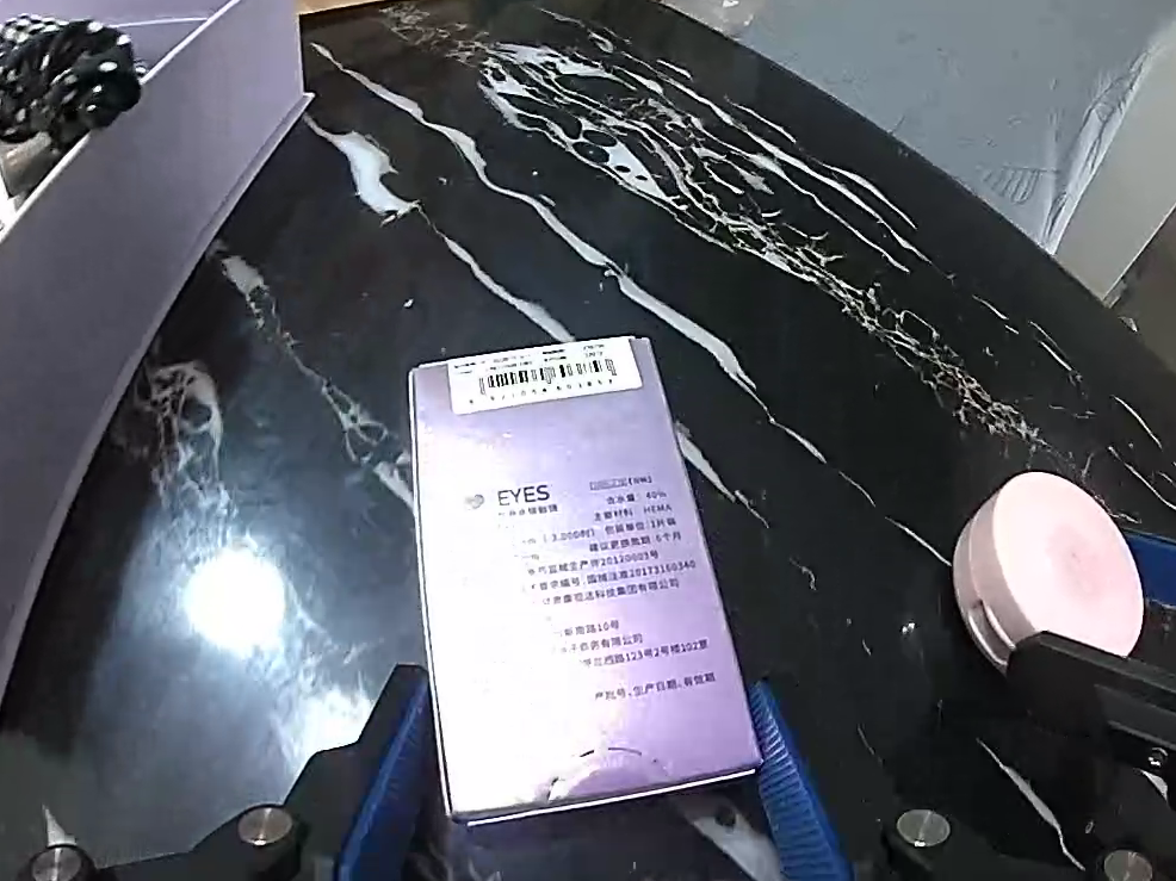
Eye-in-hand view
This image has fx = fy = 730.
how wide the purple box is? Round it. Tell me briefly. Answer: The purple box is approximately 5 cm in width.
What is the depth value of the purple box? Round it. Tell me briefly. Answer: Along the camera's viewing axis, the purple box is 11 cm out.
How far away from the viewer does the black-and-white dotted scrunchie sit? Round it. Tell me briefly. Answer: From where the picture was taken, the black-and-white dotted scrunchie is about 10 cm away.
